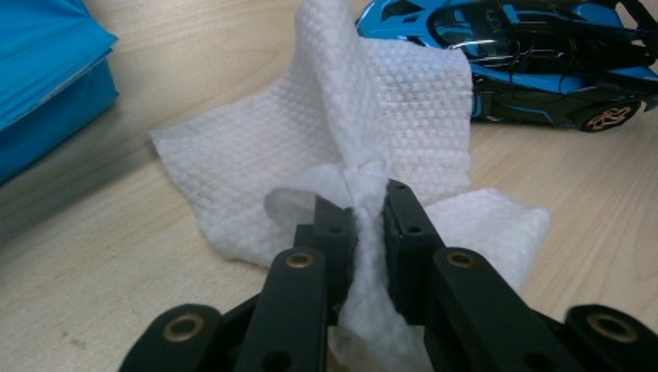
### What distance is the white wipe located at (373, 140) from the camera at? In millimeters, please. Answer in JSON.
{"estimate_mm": 94}

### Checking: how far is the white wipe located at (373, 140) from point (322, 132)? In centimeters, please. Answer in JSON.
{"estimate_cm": 1.9}

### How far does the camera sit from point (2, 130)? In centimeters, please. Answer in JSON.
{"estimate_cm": 8.7}

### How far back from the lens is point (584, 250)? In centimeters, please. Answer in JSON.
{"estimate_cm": 13.5}

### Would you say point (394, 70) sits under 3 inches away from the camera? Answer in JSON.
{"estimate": false}

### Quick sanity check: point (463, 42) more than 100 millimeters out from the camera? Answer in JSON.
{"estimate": true}

